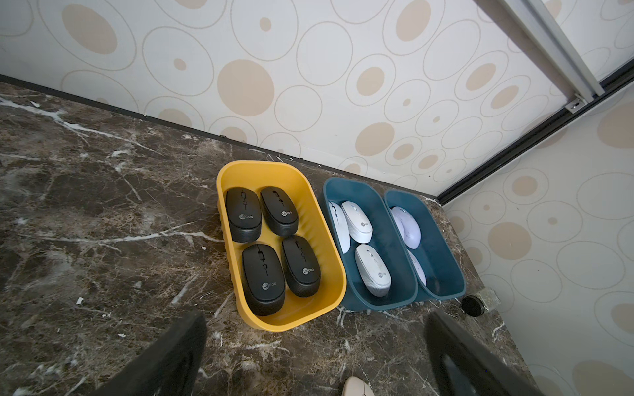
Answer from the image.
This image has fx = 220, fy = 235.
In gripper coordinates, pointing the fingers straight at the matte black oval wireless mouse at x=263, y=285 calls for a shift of 2.8 inches left and 5.9 inches down.
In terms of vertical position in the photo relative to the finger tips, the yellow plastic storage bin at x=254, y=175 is further up.
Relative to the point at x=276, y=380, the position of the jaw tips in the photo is higher.
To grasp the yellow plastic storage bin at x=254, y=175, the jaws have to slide left.
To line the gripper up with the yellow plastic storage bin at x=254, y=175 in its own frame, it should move 4.2 inches left and 2.2 inches down.
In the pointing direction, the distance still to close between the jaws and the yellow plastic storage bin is 12.1 inches.
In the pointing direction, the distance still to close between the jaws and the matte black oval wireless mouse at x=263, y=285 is 6.3 inches.
